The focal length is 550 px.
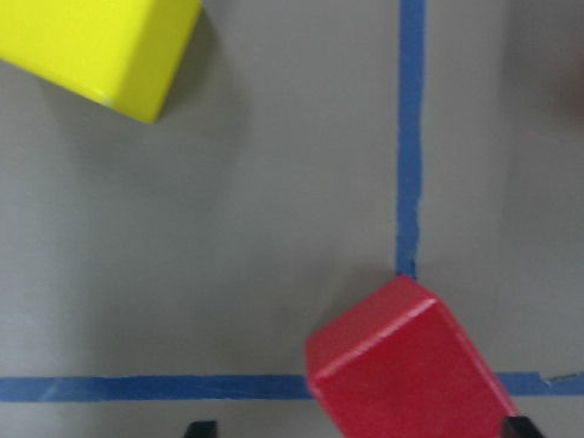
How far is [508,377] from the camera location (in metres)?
0.23

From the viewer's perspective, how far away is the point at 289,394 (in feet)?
0.76

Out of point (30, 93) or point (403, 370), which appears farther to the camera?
point (30, 93)

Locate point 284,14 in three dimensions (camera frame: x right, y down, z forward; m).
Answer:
(-0.003, -0.080, 0.220)

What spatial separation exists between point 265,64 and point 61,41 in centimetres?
8.5

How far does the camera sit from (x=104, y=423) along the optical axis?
0.766ft

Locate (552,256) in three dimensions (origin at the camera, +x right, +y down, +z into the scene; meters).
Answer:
(0.110, 0.016, 0.228)

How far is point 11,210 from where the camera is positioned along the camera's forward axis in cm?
22.9

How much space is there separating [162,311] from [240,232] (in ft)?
0.15

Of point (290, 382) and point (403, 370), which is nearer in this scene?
point (403, 370)

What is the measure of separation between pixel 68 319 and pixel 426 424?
14.9 centimetres

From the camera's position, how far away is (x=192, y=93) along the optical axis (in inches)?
8.74

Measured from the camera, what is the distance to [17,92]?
22.5 centimetres

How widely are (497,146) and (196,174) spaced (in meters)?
0.12

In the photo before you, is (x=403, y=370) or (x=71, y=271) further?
(x=71, y=271)

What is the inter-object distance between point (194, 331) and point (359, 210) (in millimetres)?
86

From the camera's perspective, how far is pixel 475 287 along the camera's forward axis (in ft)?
0.75

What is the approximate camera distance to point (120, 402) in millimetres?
233

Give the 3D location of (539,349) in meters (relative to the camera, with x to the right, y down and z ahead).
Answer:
(0.106, 0.056, 0.230)

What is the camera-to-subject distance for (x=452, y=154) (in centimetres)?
22.5

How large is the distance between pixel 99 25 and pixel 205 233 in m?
0.09
